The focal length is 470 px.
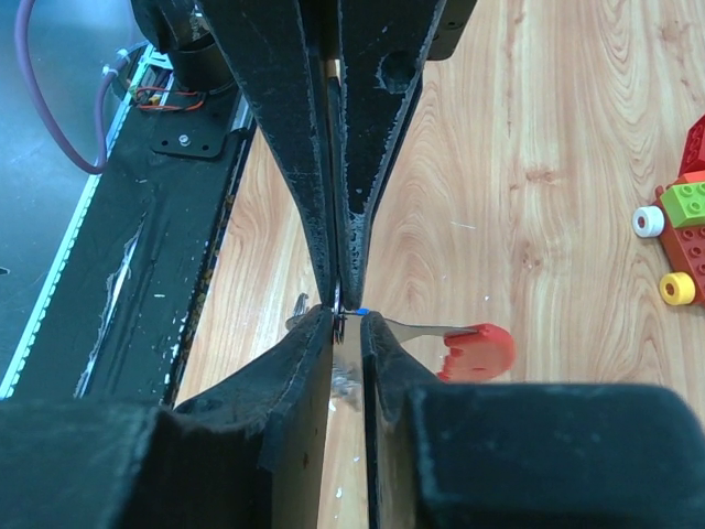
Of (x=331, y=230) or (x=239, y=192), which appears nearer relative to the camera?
(x=331, y=230)

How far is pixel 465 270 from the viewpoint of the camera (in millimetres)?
412

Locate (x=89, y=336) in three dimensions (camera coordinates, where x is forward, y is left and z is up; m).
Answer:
(0.389, 0.214, -0.059)

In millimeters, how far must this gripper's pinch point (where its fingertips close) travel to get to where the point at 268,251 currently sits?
282

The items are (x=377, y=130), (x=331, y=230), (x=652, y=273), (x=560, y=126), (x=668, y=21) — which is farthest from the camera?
(x=668, y=21)

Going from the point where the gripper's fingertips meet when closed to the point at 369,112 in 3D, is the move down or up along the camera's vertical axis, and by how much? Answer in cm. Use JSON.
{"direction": "up", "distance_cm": 4.9}

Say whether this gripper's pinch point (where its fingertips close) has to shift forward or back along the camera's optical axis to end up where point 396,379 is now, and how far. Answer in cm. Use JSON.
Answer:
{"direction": "back", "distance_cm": 6.2}

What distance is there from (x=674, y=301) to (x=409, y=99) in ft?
1.278

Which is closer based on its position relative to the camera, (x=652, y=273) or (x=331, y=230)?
(x=331, y=230)

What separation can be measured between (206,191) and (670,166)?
449 mm

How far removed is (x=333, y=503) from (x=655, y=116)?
1.578 ft

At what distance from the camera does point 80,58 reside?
50.8 cm

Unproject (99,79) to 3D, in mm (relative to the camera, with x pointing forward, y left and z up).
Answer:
(496, 264, 193)

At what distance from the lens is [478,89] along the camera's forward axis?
0.490 m

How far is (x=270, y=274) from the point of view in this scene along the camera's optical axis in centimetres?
41.3

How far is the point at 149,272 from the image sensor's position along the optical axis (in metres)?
0.413

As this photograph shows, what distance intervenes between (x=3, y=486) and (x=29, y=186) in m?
0.509

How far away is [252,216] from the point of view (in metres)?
0.435

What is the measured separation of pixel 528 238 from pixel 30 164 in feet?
1.555

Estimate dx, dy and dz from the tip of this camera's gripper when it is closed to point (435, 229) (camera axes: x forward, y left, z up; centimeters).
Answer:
(27.8, -7.8, 4.9)

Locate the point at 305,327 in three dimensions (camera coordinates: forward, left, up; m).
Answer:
(0.126, 0.012, -0.017)

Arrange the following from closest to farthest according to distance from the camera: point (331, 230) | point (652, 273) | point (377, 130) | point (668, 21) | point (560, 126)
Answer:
point (377, 130), point (331, 230), point (652, 273), point (560, 126), point (668, 21)

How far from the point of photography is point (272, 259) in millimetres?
418

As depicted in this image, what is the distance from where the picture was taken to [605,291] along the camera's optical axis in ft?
1.321

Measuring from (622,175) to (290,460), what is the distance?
1.559 ft

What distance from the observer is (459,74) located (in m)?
0.498

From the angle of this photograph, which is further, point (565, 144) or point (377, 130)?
point (565, 144)
